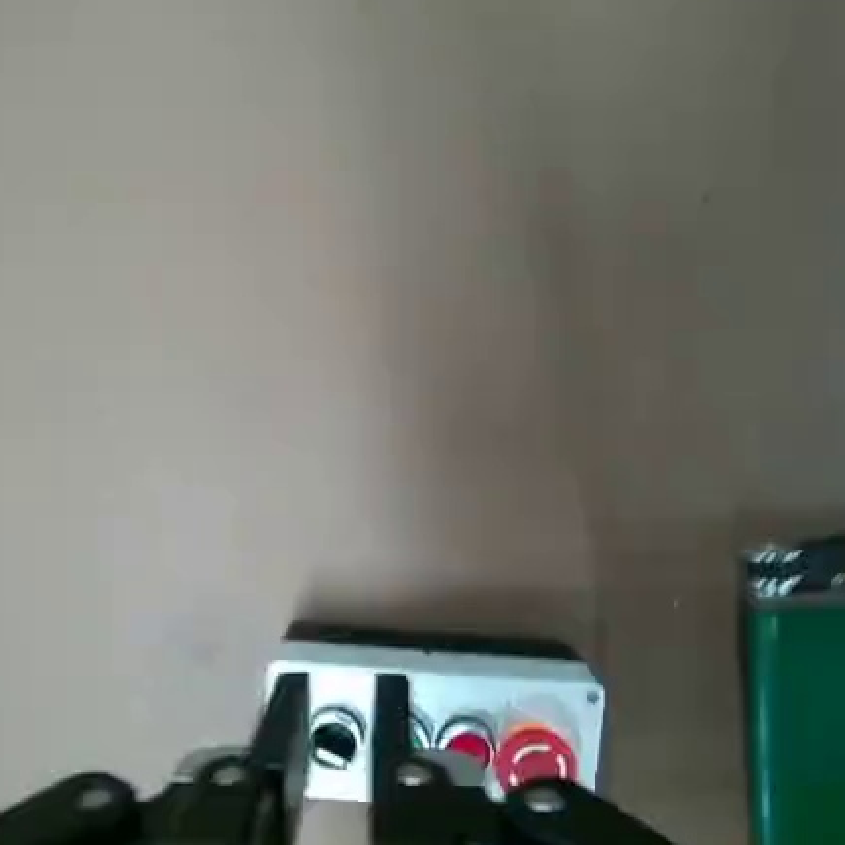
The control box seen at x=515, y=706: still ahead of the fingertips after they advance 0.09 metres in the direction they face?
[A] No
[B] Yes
[B] Yes

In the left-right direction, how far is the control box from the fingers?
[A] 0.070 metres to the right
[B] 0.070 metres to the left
[A] 0.070 metres to the right

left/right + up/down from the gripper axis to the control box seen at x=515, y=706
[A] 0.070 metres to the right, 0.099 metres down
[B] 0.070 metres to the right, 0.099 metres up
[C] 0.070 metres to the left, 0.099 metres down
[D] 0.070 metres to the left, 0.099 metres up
[A] 0.070 metres to the right, 0.099 metres down

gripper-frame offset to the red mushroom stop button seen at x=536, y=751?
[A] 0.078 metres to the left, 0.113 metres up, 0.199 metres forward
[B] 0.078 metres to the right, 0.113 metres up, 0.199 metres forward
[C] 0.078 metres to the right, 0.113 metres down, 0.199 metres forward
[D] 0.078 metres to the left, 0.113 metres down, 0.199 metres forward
[C] 0.078 metres to the right, 0.113 metres down, 0.199 metres forward

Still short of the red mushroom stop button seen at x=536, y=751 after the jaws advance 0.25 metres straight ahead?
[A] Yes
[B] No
[B] No

